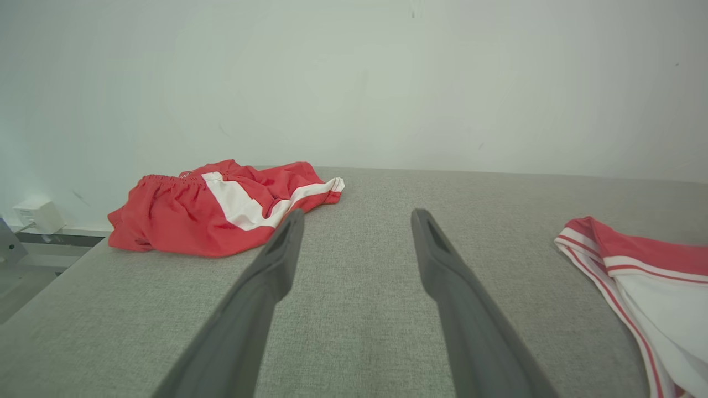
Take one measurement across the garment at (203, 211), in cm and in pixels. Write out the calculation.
Physical span ~ 25.8 cm
Endpoints: (114, 229), (344, 185)
Span in pixels = sqrt((344 - 114)**2 + (229 - 185)**2) = 234 px
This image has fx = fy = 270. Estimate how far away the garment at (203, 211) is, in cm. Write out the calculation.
Distance from the camera = focal length * physical span / span in pixels = 270 * 25.8 / 234 = 29.8 cm
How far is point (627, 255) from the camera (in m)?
0.232
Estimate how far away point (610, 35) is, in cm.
49.8
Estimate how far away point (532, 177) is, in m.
0.451
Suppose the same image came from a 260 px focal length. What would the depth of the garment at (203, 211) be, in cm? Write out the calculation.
Distance from the camera = focal length * physical span / span in pixels = 260 * 25.8 / 234 = 28.7 cm
